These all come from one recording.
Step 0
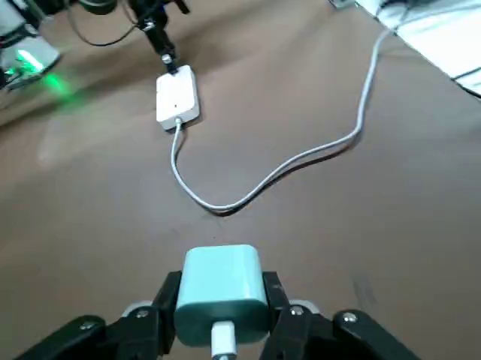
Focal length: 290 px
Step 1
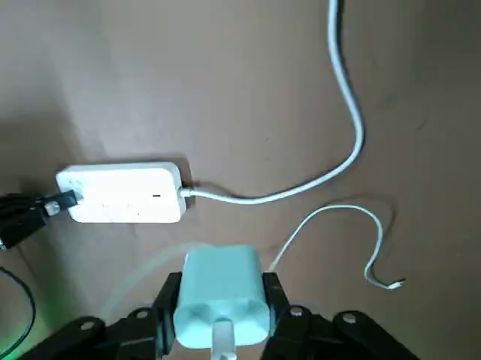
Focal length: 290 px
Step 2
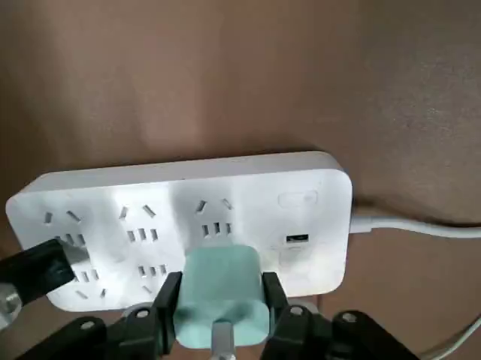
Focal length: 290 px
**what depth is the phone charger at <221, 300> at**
12.5 centimetres

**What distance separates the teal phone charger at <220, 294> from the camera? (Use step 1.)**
12.9 centimetres

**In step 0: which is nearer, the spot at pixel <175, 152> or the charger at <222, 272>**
the charger at <222, 272>

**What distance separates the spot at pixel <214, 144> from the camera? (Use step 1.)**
40.4 centimetres

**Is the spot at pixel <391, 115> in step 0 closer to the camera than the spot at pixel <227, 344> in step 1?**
no

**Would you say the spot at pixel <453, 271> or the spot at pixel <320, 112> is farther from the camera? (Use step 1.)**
the spot at pixel <453, 271>

